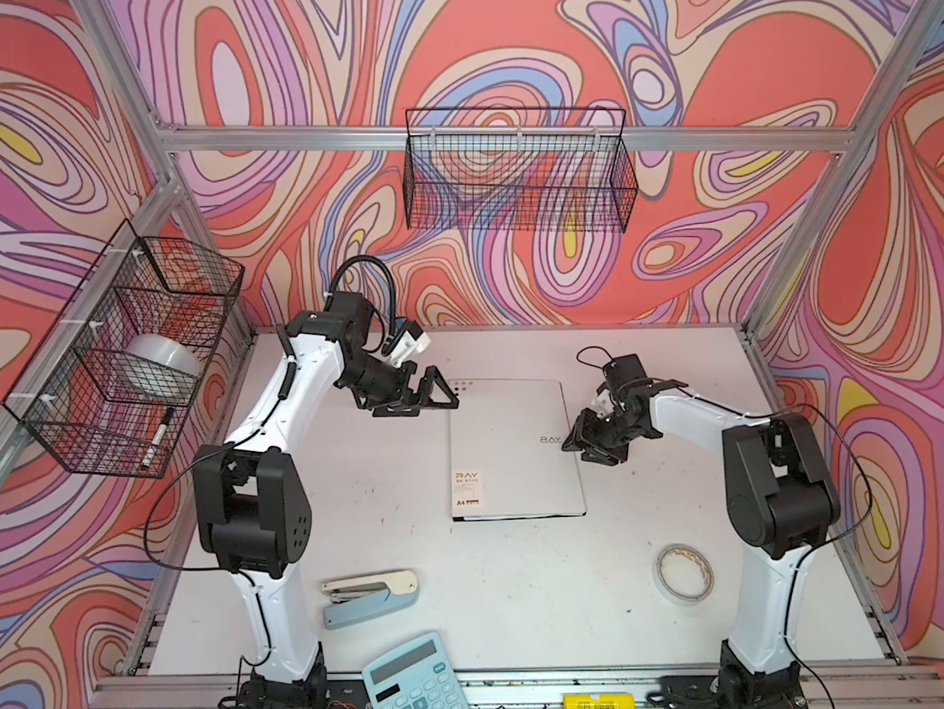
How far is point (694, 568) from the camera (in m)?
0.882
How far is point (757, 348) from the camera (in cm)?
127.4
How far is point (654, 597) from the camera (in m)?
0.855
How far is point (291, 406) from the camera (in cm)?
55.7
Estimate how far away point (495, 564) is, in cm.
89.4
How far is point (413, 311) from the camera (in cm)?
124.8
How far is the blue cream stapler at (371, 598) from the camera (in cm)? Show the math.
Opposite edges: (325, 605), (417, 591)
Actual size ≈ 14.6 cm
Apparent size = √((417 - 325)² + (605 - 591)²) = 93 px
Focal length ≈ 530 px
Depth = focal length · actual size / apparent size = 530 · 14.6 / 93 = 83.2 cm
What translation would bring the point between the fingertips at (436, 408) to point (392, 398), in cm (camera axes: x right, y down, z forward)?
-5.7, -1.8, -8.6
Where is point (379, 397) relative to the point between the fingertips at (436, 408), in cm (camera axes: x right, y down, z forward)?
-7.7, -2.0, -8.2
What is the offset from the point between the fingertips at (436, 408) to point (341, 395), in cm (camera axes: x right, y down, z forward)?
-11.7, -2.5, -14.1
